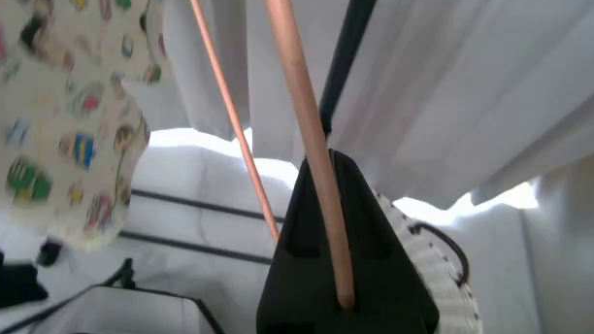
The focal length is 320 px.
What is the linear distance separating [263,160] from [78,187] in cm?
74.6

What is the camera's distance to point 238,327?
3.136ft

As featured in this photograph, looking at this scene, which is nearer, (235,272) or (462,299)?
(462,299)

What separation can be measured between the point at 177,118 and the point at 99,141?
0.75 m

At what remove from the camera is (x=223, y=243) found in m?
1.03

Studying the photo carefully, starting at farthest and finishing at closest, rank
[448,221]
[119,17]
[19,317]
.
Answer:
[448,221] > [19,317] > [119,17]

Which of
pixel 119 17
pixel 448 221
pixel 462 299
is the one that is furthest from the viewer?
pixel 448 221

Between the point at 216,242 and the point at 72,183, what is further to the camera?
the point at 216,242

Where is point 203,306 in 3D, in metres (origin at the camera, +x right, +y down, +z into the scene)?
(-0.224, 0.332, 0.747)

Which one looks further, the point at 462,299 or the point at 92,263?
the point at 92,263

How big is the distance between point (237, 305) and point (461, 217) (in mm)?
867

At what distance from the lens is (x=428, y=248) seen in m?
0.65

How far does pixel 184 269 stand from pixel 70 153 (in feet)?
2.22

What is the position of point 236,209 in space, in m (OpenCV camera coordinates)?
(-0.207, 0.143, 1.075)

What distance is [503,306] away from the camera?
41.88 inches

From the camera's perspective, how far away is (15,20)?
289 mm

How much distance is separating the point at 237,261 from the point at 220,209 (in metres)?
0.18

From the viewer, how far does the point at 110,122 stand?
1.484 ft

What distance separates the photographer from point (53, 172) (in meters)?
0.39

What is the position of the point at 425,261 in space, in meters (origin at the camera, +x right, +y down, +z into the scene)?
(0.282, 0.207, 0.683)

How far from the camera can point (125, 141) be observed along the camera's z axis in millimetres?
495

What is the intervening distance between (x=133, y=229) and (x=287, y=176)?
53.5 cm

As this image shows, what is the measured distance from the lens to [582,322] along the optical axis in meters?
0.92
